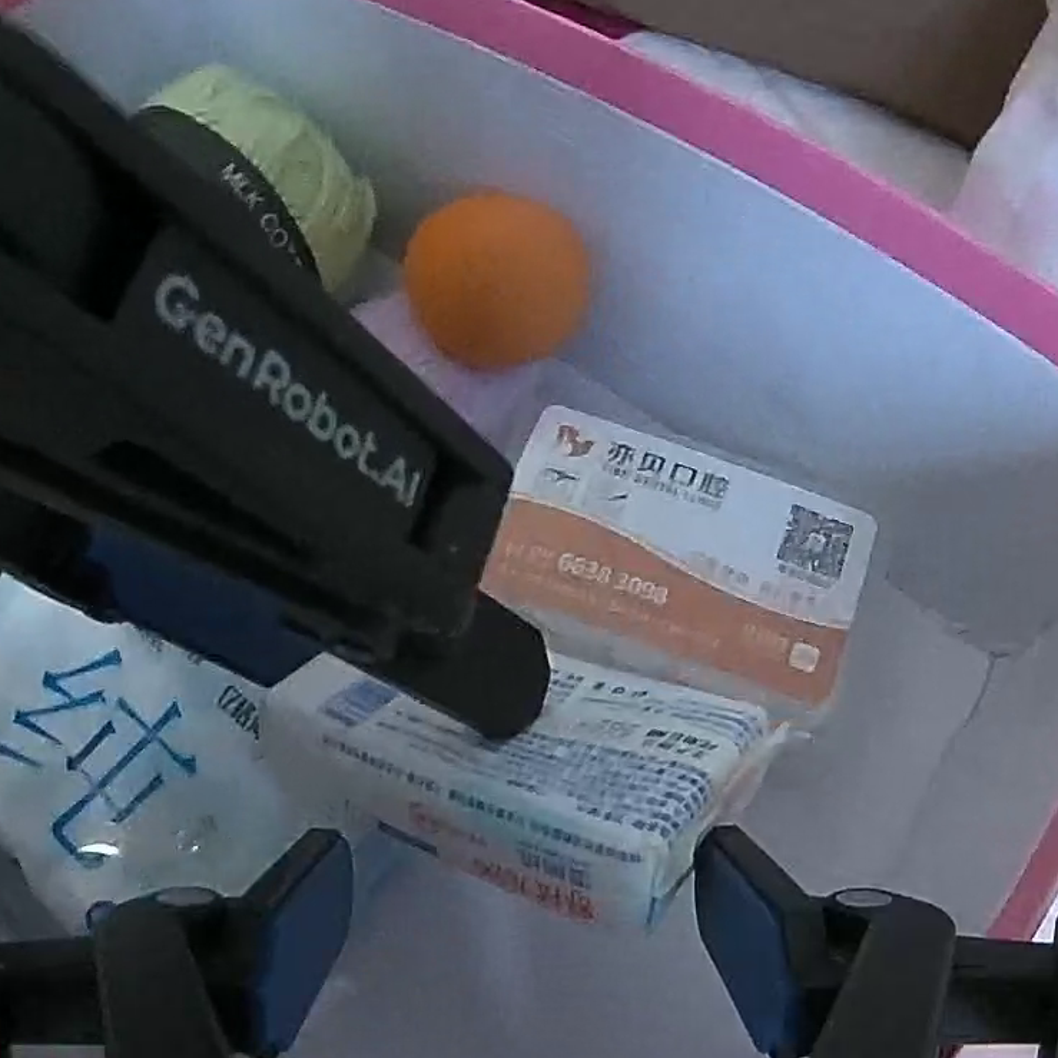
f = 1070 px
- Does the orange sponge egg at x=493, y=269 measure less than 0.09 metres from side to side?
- Yes
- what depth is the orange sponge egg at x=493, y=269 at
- 9.1 inches
